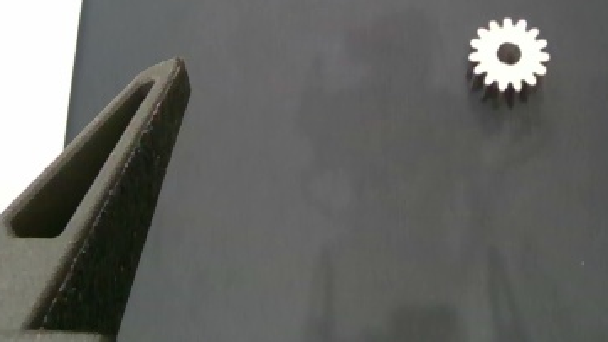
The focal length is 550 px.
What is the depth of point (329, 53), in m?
0.400
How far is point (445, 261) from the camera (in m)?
0.346
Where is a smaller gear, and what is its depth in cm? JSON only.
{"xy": [511, 56], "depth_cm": 36.6}
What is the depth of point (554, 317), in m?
0.329
